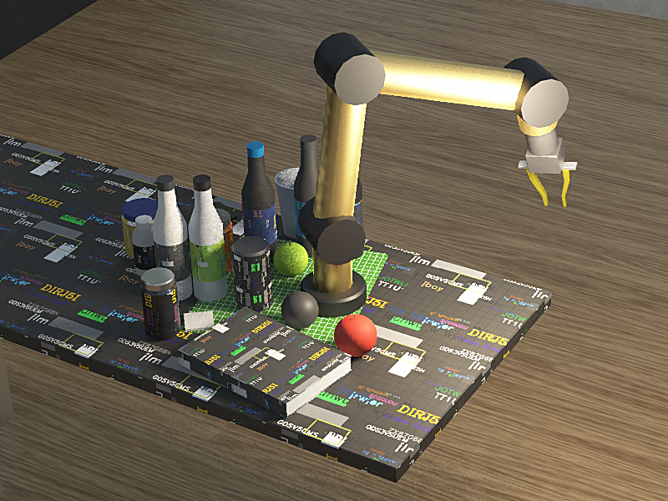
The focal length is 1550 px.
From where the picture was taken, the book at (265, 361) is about 254 cm away.
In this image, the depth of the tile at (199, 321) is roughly 269 cm.
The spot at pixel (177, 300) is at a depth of 263 cm.
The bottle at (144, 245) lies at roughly 279 cm from the camera.
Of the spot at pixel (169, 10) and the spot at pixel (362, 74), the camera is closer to the spot at pixel (362, 74).
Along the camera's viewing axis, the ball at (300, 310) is 263 cm out.
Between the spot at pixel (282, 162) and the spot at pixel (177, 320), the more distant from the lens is the spot at pixel (282, 162).
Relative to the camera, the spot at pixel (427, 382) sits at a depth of 253 cm.
